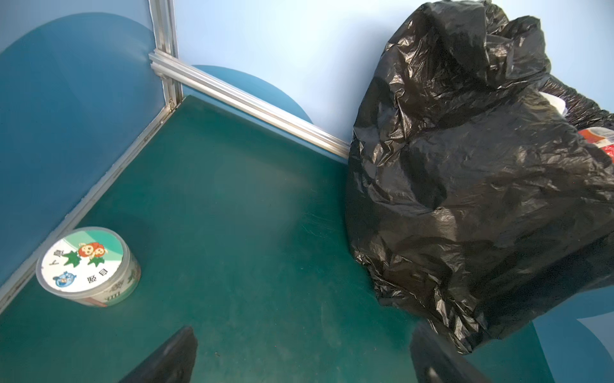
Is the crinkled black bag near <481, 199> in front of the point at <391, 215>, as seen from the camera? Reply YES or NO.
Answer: YES.
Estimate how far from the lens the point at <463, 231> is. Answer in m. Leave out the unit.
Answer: 0.294
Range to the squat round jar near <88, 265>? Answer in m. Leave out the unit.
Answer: 0.261
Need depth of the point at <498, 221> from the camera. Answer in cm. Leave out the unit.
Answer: 26.5
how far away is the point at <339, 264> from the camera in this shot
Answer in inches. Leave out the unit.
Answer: 19.0
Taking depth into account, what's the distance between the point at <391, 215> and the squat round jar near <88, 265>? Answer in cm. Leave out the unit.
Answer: 41.5
